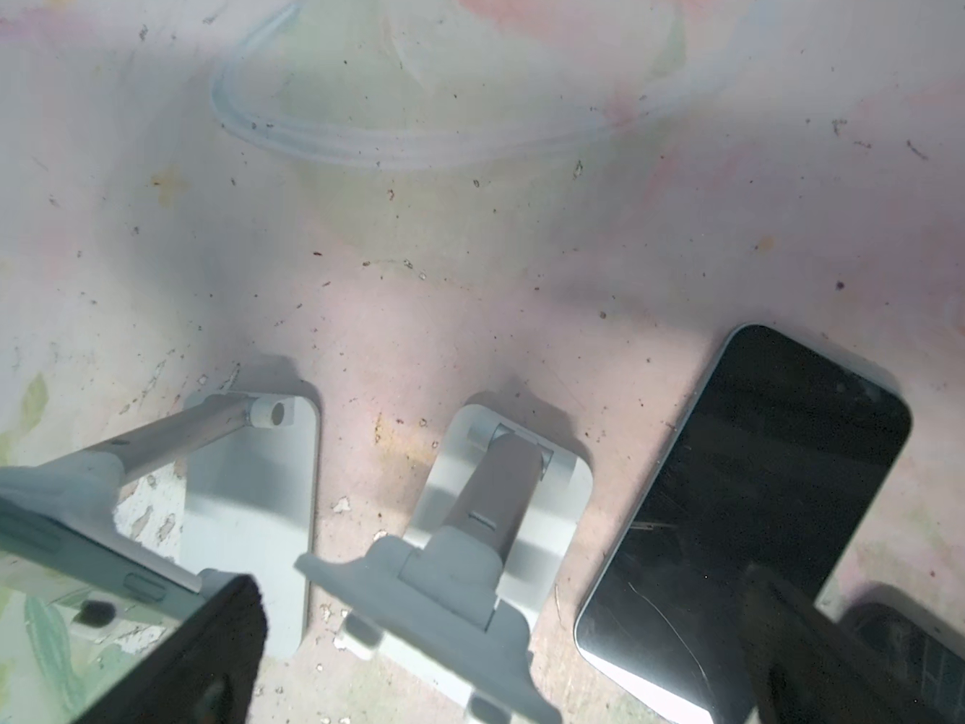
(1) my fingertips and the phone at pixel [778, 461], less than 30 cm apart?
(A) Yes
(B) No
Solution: A
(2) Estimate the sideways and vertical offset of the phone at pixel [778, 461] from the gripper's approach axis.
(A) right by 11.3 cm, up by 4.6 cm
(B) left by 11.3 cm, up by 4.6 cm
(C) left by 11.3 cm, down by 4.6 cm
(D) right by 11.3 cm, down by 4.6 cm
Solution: D
